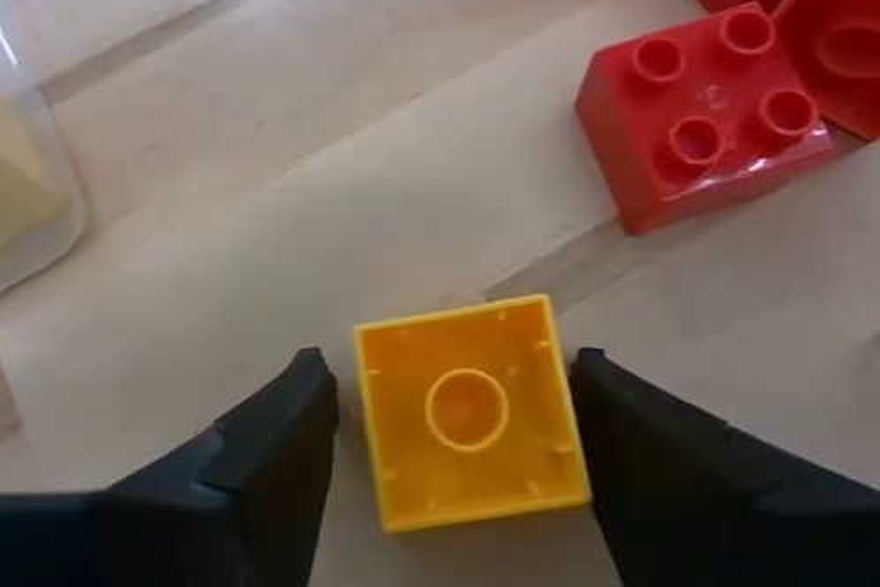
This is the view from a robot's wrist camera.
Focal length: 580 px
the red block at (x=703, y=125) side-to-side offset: Right 40 mm.
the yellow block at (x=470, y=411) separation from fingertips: 20 mm.
